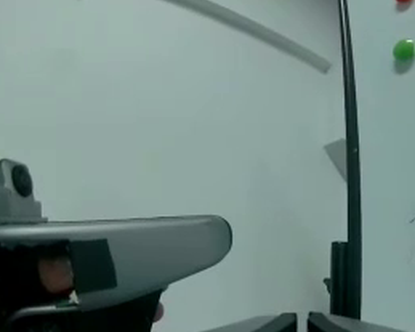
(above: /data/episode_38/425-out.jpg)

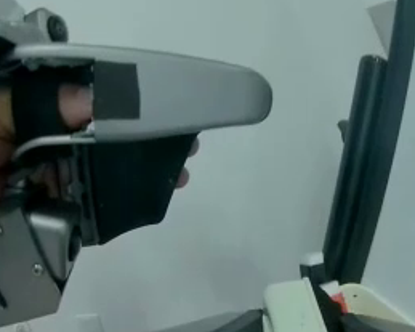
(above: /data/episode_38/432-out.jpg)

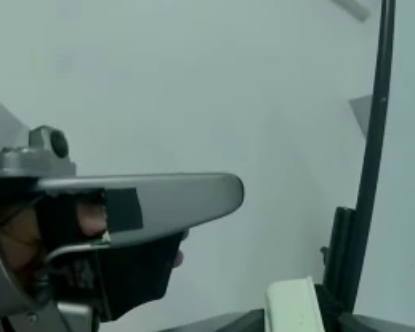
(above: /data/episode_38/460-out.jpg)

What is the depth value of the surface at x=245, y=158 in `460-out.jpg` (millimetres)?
Looking through the camera, the surface at x=245, y=158 in `460-out.jpg` is about 838 mm away.
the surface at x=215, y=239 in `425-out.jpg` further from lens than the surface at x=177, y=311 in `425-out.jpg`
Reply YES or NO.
NO
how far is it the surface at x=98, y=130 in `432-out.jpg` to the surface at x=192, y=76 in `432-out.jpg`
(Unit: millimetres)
The surface at x=98, y=130 in `432-out.jpg` and the surface at x=192, y=76 in `432-out.jpg` are 39 mm apart.
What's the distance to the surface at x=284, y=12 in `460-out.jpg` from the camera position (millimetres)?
Relative to the camera, the surface at x=284, y=12 in `460-out.jpg` sits at a depth of 903 mm.
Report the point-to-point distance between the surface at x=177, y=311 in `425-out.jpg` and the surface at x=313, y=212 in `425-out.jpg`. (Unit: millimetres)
The surface at x=177, y=311 in `425-out.jpg` and the surface at x=313, y=212 in `425-out.jpg` sit about 655 mm from each other.
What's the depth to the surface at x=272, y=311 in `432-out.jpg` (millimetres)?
From the lens, the surface at x=272, y=311 in `432-out.jpg` is about 96 mm away.
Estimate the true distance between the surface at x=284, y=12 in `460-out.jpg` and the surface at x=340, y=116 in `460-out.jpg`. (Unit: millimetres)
Taking depth into account, the surface at x=284, y=12 in `460-out.jpg` and the surface at x=340, y=116 in `460-out.jpg` are 500 mm apart.
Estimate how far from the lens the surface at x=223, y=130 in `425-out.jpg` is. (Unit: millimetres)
The camera sees the surface at x=223, y=130 in `425-out.jpg` at a depth of 959 mm.
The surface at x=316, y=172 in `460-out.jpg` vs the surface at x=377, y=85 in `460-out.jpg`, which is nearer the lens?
Between the surface at x=316, y=172 in `460-out.jpg` and the surface at x=377, y=85 in `460-out.jpg`, the lens is nearest to the surface at x=377, y=85 in `460-out.jpg`.
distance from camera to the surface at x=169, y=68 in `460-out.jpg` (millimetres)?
The surface at x=169, y=68 in `460-out.jpg` appears at a camera distance of 817 mm.
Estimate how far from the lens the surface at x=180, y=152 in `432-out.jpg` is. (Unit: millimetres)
Judging by eye, the surface at x=180, y=152 in `432-out.jpg` is 136 mm from the camera.
